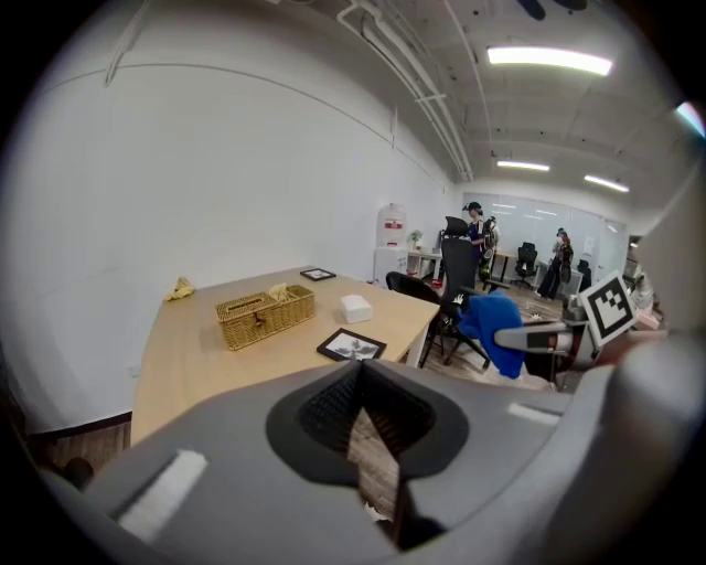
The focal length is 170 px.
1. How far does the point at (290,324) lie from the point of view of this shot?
20.2 inches
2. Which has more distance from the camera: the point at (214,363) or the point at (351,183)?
the point at (351,183)
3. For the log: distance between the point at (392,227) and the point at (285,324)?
61.4 inches
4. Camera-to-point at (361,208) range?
62.3 inches
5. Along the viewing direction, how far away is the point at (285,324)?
19.6 inches
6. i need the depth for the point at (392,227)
68.1 inches
